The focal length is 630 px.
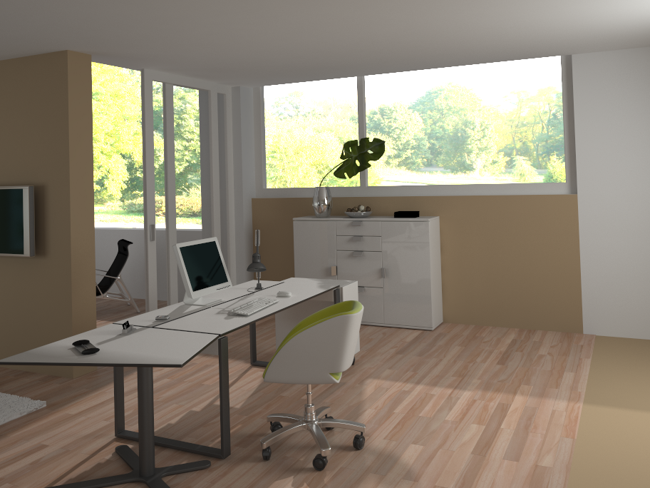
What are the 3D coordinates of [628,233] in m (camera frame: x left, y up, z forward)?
(-2.77, 0.10, 5.78)

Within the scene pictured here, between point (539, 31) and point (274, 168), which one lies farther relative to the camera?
point (274, 168)

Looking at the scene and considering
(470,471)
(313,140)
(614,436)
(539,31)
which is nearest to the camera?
(470,471)

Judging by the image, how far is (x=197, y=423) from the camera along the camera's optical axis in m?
4.19

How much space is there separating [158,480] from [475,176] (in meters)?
4.29

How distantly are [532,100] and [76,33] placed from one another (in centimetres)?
422

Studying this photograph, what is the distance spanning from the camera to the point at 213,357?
5.63 meters

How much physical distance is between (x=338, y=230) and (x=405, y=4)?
124 inches

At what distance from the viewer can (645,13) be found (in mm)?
4243

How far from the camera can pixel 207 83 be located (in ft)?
22.1

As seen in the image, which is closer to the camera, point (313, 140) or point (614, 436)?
point (614, 436)

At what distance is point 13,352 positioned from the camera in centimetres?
545

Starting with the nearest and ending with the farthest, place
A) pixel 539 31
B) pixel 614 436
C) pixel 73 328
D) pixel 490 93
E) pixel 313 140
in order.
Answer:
pixel 614 436 → pixel 539 31 → pixel 73 328 → pixel 490 93 → pixel 313 140

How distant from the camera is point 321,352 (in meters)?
3.55

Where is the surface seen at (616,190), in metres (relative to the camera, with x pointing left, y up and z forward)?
(-2.67, 0.50, 5.77)

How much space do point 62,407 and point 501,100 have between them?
473 cm

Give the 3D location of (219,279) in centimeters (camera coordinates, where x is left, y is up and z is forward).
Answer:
(75, -25, 453)

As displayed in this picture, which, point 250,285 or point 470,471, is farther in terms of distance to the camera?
point 250,285

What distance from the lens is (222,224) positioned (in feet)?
23.7

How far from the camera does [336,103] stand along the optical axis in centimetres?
700

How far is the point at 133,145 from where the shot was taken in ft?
47.6

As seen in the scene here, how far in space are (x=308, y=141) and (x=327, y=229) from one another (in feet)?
3.84

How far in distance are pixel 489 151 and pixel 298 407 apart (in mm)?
3337
